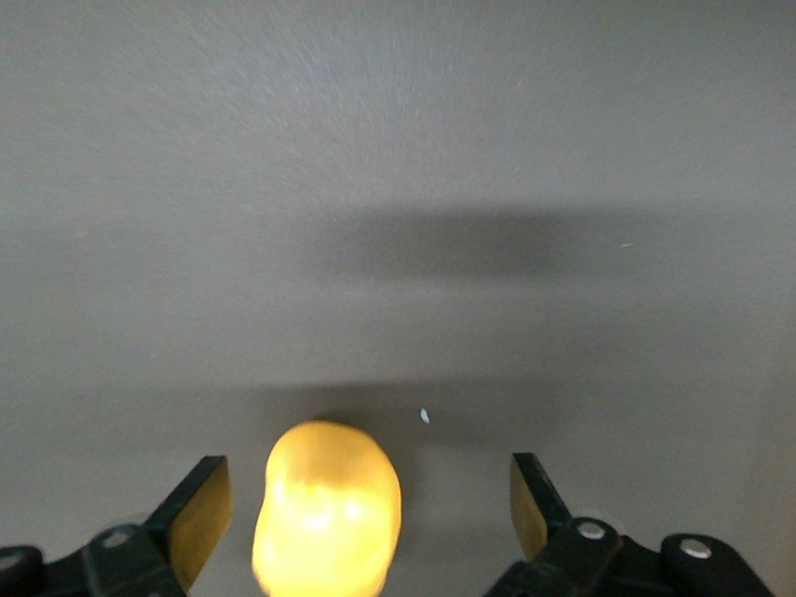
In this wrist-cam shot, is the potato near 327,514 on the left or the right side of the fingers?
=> Left
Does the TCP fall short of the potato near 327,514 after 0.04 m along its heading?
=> No
